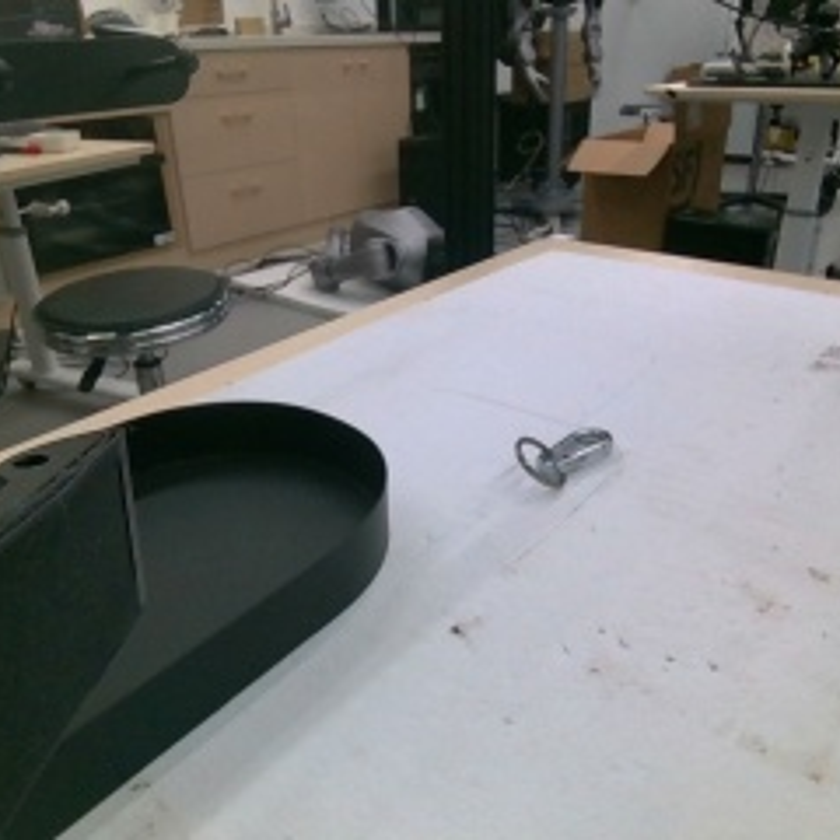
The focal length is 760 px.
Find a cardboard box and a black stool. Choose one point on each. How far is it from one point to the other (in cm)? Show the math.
Cardboard box: pixel (649, 166), depth: about 220.1 cm
Black stool: pixel (120, 313), depth: about 121.2 cm
Gap across the image: about 127.2 cm
Depth gap = 220.1 - 121.2 = 98.9 cm
Total distance = sqrt(gap across the image^2 + depth gap^2) = sqrt(127.2^2 + 98.9^2) = 161.1 cm
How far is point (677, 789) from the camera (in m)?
0.22
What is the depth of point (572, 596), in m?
0.29
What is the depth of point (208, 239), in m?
2.97
